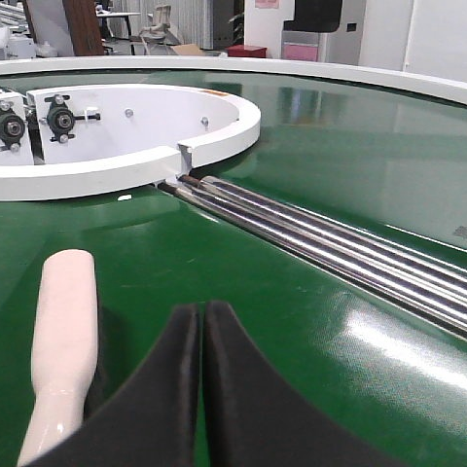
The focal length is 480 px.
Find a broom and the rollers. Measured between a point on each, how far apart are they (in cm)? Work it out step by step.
Broom: at (66, 332), depth: about 28.5 cm
Rollers: at (324, 244), depth: about 49.5 cm
Offset in the image plane: about 21.1 cm
Depth offset = 49.5 - 28.5 = 21.0 cm
Total distance = sqrt(offset in the image plane^2 + depth offset^2) = sqrt(21.1^2 + 21.0^2) = 29.8 cm
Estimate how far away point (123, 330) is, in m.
0.376
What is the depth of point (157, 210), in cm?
57.8
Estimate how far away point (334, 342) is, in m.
0.357
